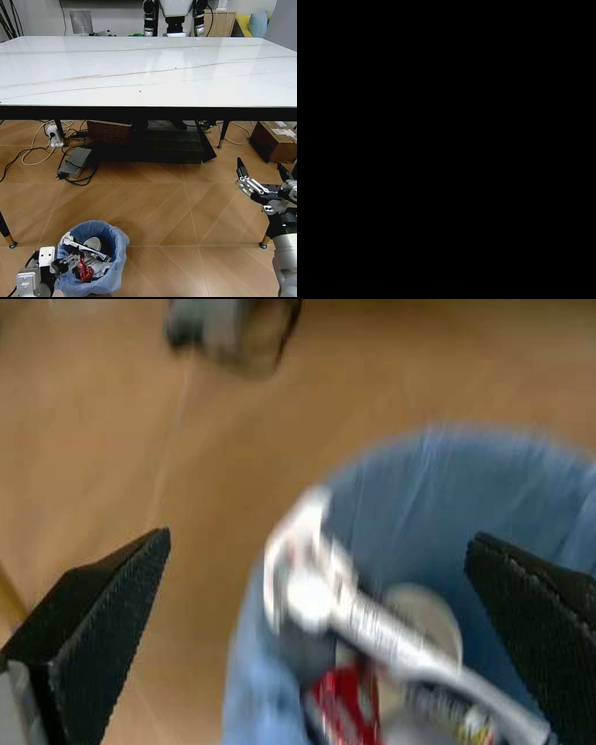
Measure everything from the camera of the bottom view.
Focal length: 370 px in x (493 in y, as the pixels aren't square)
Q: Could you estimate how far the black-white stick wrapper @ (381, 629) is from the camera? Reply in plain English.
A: The black-white stick wrapper @ (381, 629) is at a depth of 0.186 m.
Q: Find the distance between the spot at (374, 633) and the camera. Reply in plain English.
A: The camera sees the spot at (374, 633) at a depth of 0.185 m.
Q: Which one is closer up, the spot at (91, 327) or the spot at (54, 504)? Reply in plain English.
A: The spot at (91, 327) and the spot at (54, 504) differ in depth, and the closer of them is the spot at (54, 504).
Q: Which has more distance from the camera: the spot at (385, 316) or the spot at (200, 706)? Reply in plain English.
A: Checking the spot at (200, 706) against the spot at (385, 316), the farther from the camera turns out to be the spot at (385, 316).
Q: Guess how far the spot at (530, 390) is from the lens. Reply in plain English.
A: Measured from the camera, the spot at (530, 390) is 0.597 m away.
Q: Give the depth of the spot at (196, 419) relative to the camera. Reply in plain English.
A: From the lens, the spot at (196, 419) is about 0.612 m away.
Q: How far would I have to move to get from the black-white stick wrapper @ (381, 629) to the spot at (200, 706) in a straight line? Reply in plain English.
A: The real-world distance between the black-white stick wrapper @ (381, 629) and the spot at (200, 706) is approximately 0.284 m.
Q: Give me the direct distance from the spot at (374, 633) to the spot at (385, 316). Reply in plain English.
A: As the crow flies, the spot at (374, 633) to the spot at (385, 316) is 0.637 m.
